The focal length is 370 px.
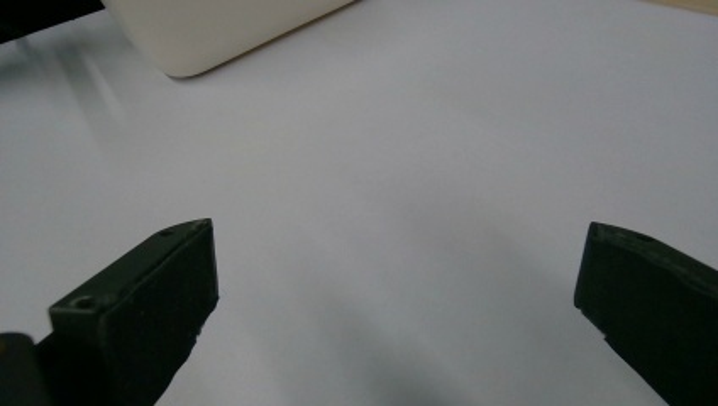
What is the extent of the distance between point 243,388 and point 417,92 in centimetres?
21.4

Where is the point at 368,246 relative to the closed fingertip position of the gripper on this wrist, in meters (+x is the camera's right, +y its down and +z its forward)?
(-0.004, 0.015, 0.072)

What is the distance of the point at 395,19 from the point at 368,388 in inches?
12.76

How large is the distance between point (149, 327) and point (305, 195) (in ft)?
0.507

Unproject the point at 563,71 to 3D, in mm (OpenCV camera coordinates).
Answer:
(145, -93, 259)

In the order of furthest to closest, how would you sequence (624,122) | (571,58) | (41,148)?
(41,148) > (571,58) > (624,122)

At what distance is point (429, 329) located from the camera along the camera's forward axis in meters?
0.153

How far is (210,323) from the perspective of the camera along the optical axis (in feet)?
0.559

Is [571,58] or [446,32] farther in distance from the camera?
[446,32]

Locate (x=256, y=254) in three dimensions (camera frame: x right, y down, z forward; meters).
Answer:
(-0.053, 0.027, 0.192)

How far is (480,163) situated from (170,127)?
0.231m

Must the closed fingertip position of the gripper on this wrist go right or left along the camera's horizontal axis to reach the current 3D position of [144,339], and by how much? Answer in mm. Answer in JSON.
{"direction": "left", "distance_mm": 44}

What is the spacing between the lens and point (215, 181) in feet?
0.771

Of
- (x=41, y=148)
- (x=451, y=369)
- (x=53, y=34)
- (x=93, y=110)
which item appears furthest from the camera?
(x=53, y=34)

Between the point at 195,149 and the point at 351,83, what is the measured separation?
4.95 inches

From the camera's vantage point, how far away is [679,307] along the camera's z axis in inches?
2.62

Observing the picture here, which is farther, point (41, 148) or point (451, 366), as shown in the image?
point (41, 148)

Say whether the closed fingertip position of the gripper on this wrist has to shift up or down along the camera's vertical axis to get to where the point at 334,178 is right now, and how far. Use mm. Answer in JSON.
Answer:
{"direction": "up", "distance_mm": 21}

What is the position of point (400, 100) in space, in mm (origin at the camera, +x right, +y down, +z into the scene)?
(30, -73, 263)

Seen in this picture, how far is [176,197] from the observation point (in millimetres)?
231

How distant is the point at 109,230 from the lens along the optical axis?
22.1cm

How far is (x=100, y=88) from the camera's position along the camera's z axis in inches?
13.63

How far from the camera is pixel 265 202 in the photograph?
0.709 ft

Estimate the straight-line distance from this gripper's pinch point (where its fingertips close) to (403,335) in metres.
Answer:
0.064

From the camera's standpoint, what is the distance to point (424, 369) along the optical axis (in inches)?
5.62

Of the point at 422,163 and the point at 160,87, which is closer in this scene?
the point at 422,163

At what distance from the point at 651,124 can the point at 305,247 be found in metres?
0.211
